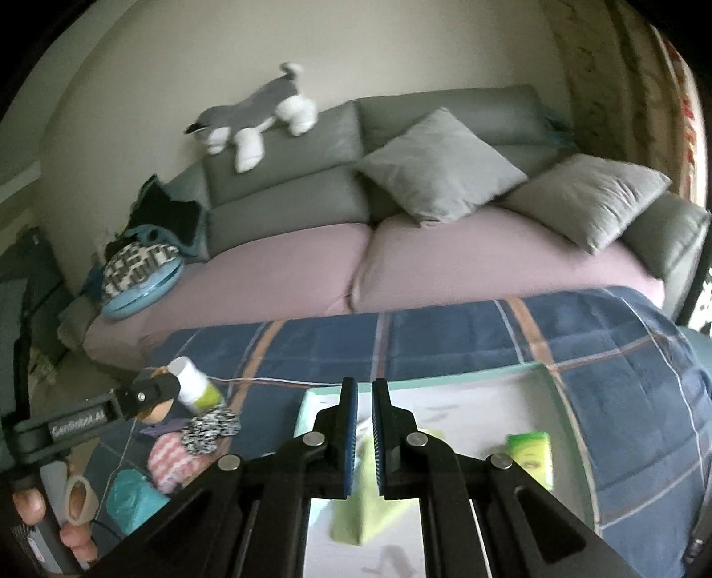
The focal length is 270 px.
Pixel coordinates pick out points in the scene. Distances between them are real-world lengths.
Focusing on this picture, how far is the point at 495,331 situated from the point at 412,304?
6.45 inches

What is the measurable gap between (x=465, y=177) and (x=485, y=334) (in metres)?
0.51

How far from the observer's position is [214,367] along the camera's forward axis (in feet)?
1.46

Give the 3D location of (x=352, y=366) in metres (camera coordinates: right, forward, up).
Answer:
(-0.011, 0.377, -0.073)

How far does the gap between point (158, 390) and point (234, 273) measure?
0.72 metres

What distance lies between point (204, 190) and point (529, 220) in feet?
4.48

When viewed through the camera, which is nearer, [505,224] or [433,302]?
[433,302]

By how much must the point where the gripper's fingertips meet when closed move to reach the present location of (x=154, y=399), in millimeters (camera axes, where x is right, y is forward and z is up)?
(-132, 3, -18)

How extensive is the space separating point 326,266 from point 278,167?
1.920 feet

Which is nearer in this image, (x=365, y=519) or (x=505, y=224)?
(x=365, y=519)

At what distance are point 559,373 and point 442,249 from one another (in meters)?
0.38

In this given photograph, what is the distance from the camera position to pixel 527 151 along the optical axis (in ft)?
2.42

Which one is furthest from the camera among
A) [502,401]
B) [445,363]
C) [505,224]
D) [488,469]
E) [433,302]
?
[505,224]

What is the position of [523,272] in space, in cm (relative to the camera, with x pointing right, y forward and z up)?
(31.2, 45.6, 7.9)

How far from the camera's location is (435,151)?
67.8 cm

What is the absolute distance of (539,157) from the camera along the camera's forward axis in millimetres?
719

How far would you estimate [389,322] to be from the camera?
437mm

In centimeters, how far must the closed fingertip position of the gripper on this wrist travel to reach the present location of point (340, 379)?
24.0

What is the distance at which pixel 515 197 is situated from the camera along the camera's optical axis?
649mm

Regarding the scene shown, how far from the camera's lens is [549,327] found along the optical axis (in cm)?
33.2

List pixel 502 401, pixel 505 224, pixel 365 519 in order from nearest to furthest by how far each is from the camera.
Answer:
1. pixel 365 519
2. pixel 502 401
3. pixel 505 224

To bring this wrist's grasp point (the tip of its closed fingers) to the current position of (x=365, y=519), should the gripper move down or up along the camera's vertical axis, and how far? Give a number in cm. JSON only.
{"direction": "down", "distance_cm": 15.0}

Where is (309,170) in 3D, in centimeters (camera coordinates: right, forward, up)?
(-19.7, 94.9, 55.6)

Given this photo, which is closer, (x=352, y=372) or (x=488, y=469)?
(x=488, y=469)

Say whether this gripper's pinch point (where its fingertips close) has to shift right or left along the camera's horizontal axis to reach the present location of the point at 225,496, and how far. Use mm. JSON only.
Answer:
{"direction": "left", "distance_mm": 33}

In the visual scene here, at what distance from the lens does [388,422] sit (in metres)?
0.09

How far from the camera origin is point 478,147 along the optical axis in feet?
2.16
